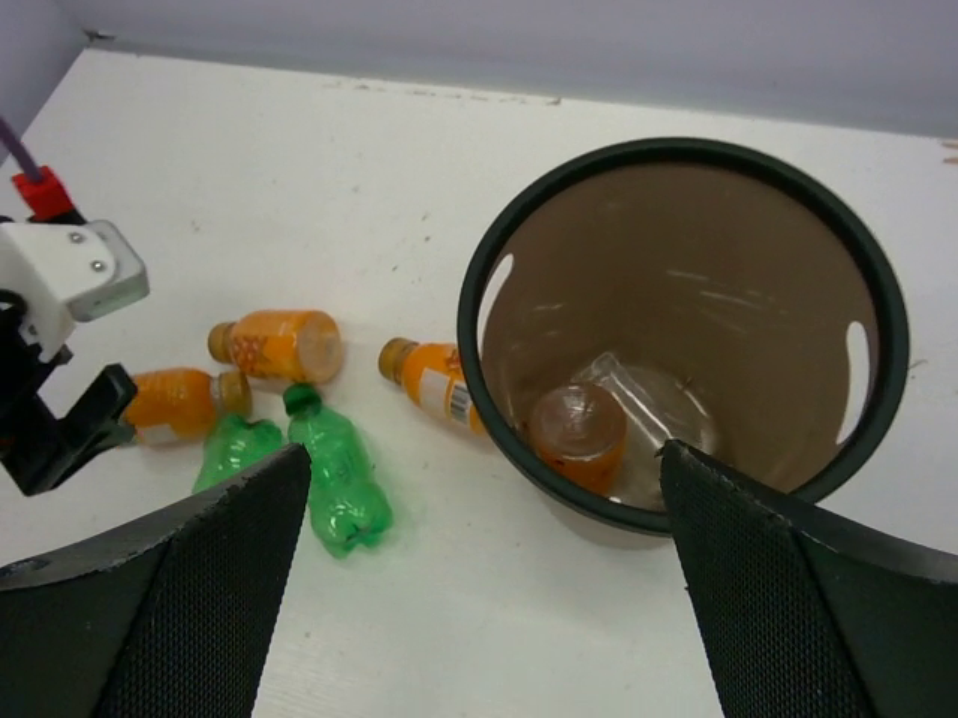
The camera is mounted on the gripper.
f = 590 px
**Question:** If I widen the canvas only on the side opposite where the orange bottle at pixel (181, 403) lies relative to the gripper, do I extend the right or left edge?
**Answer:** Right

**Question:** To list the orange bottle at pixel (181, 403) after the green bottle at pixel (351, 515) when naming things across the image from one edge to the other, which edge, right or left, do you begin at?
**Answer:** Right

